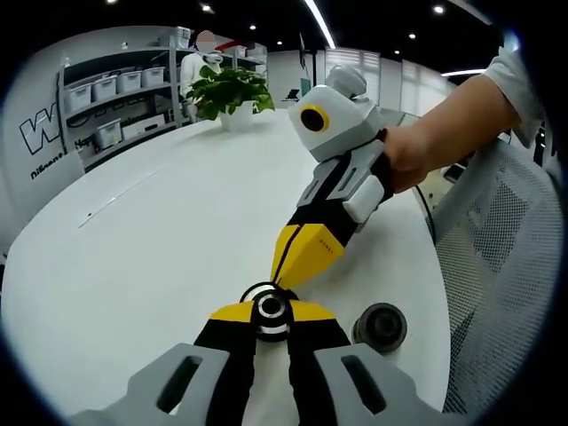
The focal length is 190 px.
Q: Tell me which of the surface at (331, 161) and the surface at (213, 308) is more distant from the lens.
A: the surface at (331, 161)
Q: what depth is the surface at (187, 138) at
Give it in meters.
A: 0.686 m
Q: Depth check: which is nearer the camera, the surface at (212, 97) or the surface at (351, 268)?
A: the surface at (351, 268)
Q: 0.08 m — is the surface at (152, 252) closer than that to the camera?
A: nope
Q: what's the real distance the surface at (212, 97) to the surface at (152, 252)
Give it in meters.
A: 0.652 m
